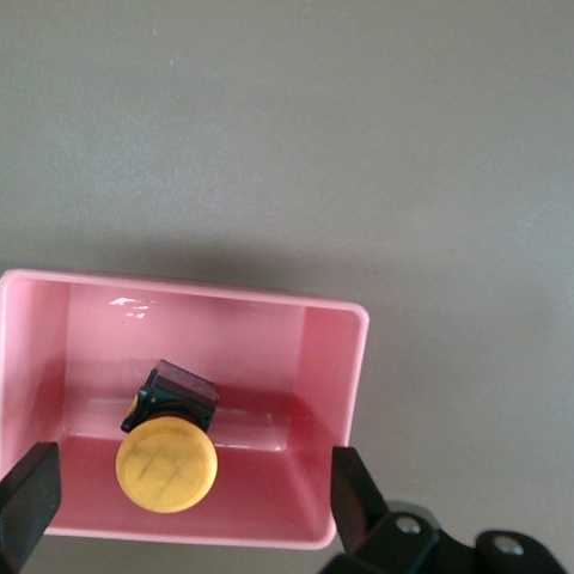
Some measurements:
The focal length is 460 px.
| the yellow button seen at <168, 457>_width | 0.039 m |
| proximity winner the pink plastic bin vs the yellow button seen at <168, 457> | The yellow button |
